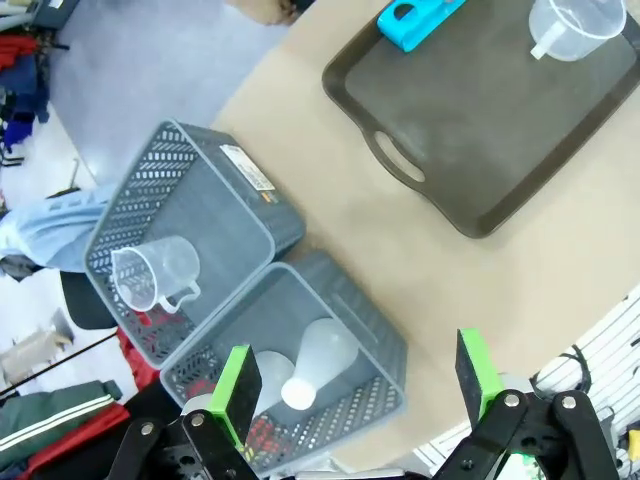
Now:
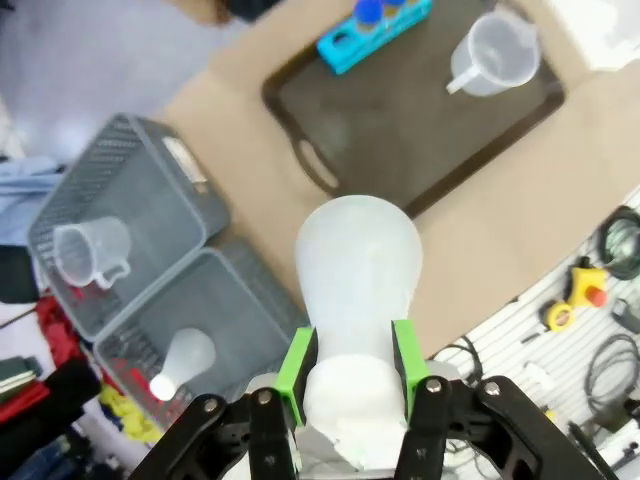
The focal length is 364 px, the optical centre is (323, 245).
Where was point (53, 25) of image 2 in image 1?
[108, 56]
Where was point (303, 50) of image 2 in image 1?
[364, 29]
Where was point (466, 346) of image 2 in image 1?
[574, 354]
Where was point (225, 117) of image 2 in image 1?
[288, 116]
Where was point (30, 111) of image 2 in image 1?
[97, 141]
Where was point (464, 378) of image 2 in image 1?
[570, 389]
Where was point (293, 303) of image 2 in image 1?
[386, 319]
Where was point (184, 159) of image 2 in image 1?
[247, 167]
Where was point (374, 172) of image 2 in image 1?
[464, 160]
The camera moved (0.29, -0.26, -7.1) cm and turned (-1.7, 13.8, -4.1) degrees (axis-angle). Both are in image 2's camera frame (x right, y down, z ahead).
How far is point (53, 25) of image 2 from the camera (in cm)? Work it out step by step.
Match in image 1: (108, 56)
Lens distortion: too large to triangulate
Estimated depth ≈ 137.1 cm
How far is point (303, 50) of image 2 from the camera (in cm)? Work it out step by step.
Match in image 1: (364, 29)
Lens distortion: too large to triangulate
Estimated depth ≈ 45.8 cm
